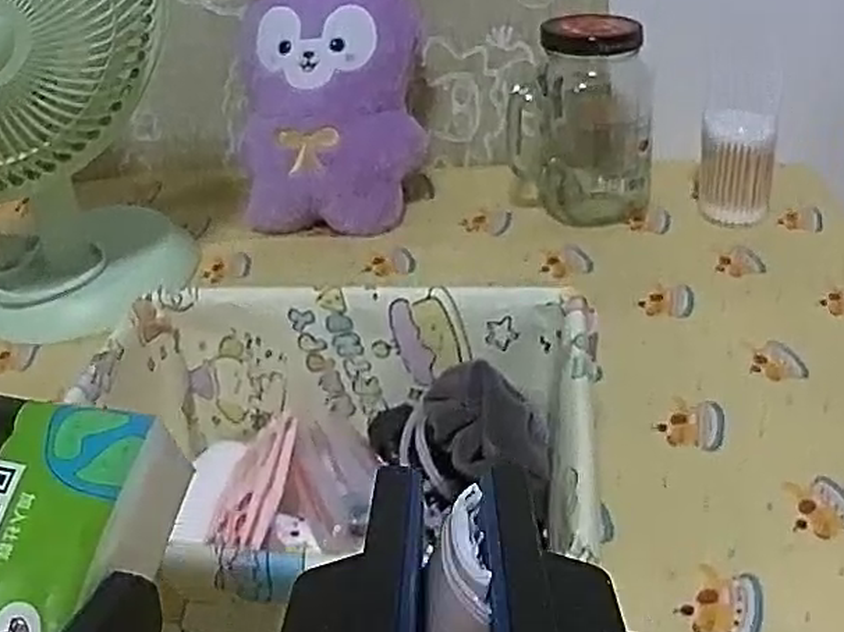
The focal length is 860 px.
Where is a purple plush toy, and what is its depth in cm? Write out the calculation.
Position in the image: (332, 35)
Endpoints: (247, 82), (409, 80)
Size in the image = sqrt((409 - 247)^2 + (82 - 80)^2) = 162 px
Actual size ≈ 11.8 cm
Depth = focal length * actual size / size in the image = 860 * 11.8 / 162 = 62.6 cm
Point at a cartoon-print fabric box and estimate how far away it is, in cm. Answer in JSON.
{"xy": [209, 362], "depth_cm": 38.0}
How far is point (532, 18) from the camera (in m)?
0.657
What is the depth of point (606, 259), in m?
0.567
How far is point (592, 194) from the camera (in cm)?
60.2
